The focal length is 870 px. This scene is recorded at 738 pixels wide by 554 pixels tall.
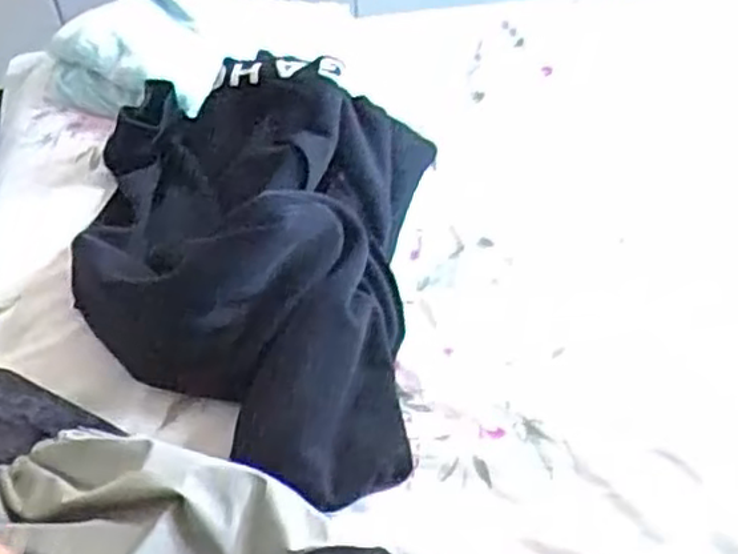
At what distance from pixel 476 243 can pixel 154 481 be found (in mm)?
463

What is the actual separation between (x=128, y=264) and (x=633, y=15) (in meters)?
0.860

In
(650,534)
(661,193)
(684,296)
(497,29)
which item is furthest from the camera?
(497,29)

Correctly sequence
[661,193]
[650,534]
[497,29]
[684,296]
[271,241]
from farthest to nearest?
[497,29] > [661,193] > [684,296] > [271,241] > [650,534]

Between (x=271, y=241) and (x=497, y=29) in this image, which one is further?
(x=497, y=29)

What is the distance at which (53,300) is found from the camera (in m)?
0.947

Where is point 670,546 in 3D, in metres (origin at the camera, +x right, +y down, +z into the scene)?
(0.248, 0.221, 0.722)

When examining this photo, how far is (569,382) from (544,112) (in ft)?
1.401

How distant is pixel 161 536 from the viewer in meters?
0.633

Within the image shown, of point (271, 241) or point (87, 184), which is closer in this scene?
point (271, 241)

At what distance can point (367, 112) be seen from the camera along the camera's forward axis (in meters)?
1.012

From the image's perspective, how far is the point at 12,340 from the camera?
910 mm

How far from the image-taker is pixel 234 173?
97.8 centimetres

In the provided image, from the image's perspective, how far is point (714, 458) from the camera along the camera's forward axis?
771 mm

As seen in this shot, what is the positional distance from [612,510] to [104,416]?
46.8cm

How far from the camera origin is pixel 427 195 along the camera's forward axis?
998 mm

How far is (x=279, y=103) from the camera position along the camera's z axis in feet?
3.323

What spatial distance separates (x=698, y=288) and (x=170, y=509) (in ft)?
1.860

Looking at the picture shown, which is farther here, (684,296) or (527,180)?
(527,180)

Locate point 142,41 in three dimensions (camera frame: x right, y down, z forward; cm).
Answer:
(-32.3, -33.6, 123.8)

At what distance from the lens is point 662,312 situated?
87.8cm

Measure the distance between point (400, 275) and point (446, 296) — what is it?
5.4cm

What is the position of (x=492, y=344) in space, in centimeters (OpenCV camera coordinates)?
(12.3, 6.7, 86.9)
